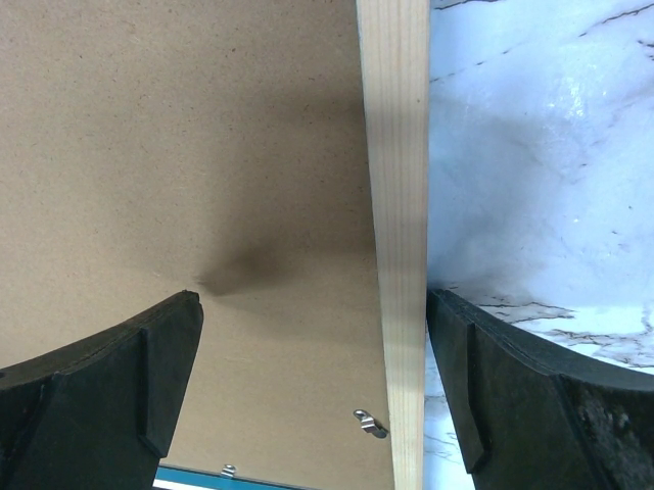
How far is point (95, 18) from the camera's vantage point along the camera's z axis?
11.1 cm

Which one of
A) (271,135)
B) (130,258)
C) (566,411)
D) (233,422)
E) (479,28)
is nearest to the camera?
(566,411)

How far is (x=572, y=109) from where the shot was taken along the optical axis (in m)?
0.103

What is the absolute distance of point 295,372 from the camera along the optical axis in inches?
7.42

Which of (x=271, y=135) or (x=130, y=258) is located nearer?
(x=271, y=135)

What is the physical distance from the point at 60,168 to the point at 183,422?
161 mm

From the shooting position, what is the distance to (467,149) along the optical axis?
11.4cm

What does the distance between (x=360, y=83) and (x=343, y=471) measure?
218 mm

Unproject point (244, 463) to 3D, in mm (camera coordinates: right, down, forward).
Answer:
(-54, 138, 253)

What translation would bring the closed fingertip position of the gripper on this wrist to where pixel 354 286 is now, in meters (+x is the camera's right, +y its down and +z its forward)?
(0.015, -0.005, 0.002)

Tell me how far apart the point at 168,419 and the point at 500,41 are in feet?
0.448

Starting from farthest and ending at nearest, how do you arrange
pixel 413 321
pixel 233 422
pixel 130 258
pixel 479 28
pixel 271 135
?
pixel 233 422
pixel 130 258
pixel 413 321
pixel 271 135
pixel 479 28

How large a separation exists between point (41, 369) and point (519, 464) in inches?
3.82

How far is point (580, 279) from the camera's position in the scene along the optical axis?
0.438 ft

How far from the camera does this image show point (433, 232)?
13.4 cm

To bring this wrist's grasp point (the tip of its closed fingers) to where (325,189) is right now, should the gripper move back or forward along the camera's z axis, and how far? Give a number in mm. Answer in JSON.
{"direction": "back", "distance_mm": 19}

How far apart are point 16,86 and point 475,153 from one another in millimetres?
146

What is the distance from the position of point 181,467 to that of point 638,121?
0.307 metres

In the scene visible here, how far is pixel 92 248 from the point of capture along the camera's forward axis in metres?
0.166

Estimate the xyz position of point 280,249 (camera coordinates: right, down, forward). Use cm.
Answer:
(-1.8, 0.1, 14.7)

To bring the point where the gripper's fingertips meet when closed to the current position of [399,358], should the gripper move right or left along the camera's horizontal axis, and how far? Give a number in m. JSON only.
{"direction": "right", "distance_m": 0.033}

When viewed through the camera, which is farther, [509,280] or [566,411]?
[509,280]

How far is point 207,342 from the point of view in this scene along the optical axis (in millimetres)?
188

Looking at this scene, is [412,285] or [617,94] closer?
[617,94]

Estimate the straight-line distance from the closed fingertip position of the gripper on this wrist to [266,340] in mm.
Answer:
43

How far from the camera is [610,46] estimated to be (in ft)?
0.304

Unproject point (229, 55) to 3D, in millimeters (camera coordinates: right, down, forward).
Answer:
(-28, -53, 111)
